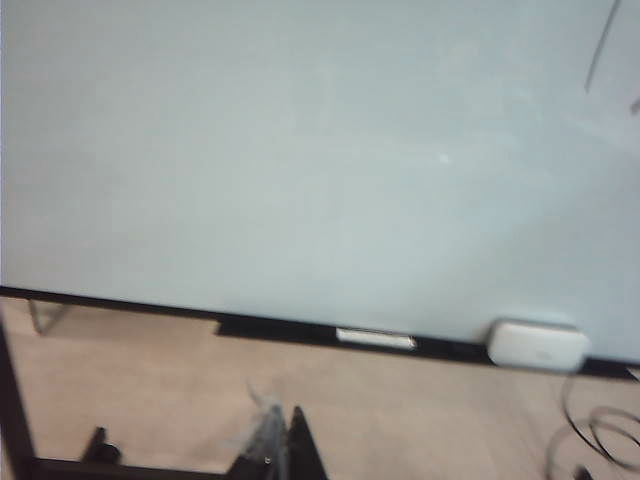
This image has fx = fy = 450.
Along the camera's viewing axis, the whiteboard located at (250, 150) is 50.9 cm out.
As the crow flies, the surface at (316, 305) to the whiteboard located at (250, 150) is 22.7 cm.
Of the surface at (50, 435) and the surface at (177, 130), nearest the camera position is the surface at (177, 130).
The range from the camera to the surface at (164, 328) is 157.4 cm.
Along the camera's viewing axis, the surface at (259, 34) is 45.2 cm out.
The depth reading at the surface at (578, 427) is 142.8 cm.
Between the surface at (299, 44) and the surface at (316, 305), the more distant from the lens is the surface at (316, 305).
